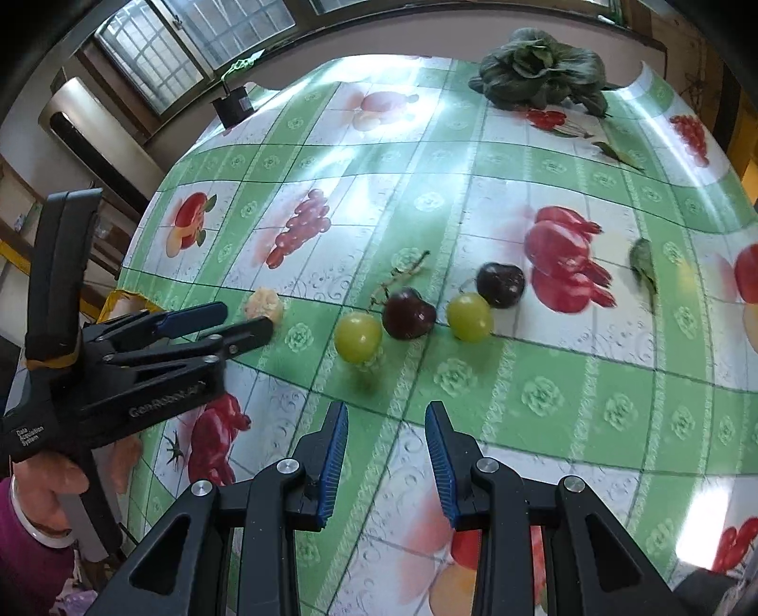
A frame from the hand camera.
The camera sees the green grape at pixel (x=358, y=338) at a depth of 6in.
The true width of the green grape at pixel (x=358, y=338) is 1in.
Measured in 3D, the distance from the green grape at pixel (x=358, y=338) to the dark red cherry at pixel (x=409, y=314) is 1in.
